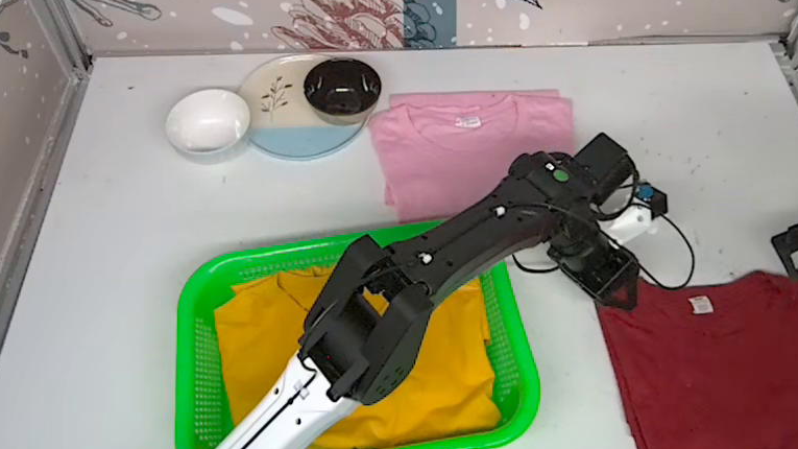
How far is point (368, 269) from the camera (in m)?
0.651
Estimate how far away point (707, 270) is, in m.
0.992
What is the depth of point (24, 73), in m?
1.139
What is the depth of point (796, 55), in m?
1.262
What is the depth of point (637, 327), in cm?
91.5
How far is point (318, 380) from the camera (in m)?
0.660
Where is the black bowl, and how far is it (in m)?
(342, 89), 1.144 m
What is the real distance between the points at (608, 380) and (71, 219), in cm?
73.9
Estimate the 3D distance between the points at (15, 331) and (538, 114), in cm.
76.2
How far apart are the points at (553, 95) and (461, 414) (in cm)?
52.3
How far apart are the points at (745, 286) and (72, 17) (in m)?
1.064
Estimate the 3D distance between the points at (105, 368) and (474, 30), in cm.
73.7
